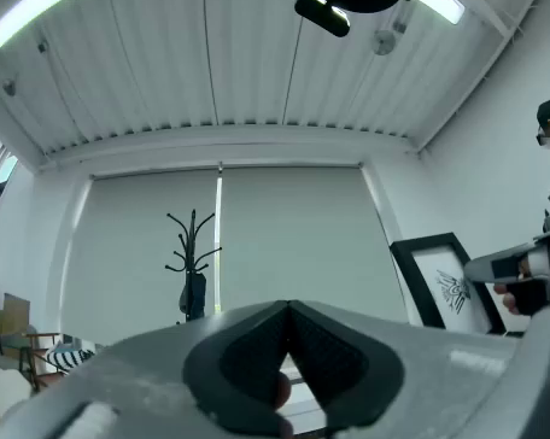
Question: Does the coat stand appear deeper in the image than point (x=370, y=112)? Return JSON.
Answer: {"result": false}

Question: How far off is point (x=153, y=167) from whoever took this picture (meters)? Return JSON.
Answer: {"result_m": 1.77}

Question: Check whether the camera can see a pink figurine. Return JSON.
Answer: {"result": false}

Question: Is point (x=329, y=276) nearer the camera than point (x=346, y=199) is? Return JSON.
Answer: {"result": true}

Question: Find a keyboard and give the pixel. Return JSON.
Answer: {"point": null}

